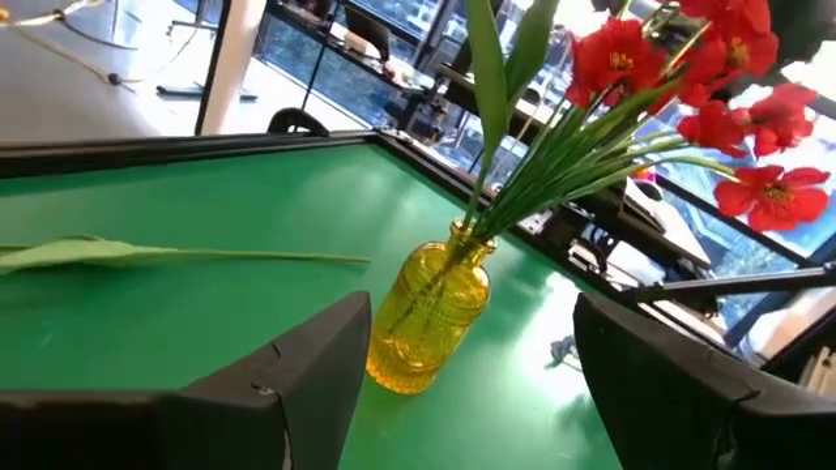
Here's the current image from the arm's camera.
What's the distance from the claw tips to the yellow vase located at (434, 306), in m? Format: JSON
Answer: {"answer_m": 0.18}
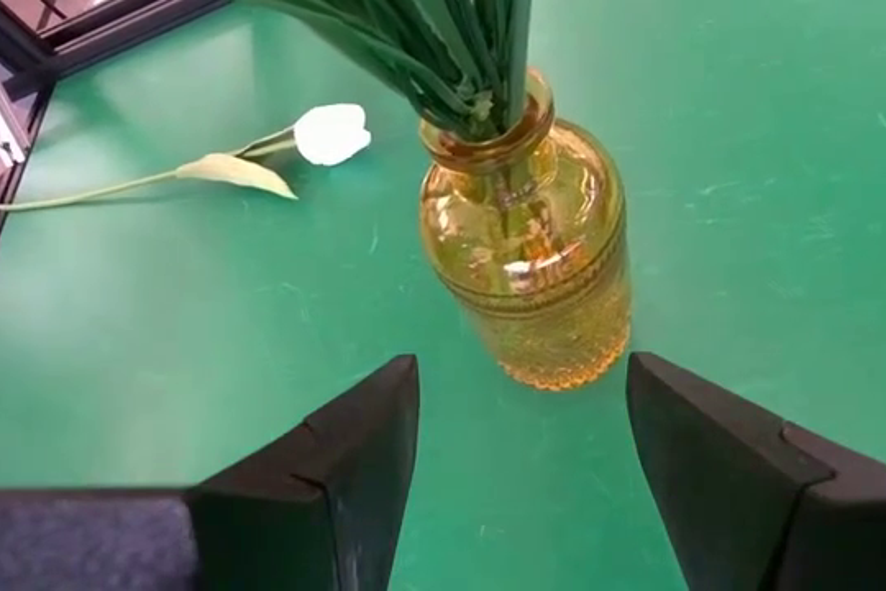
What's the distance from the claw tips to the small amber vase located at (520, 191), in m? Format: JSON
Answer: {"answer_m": 0.05}
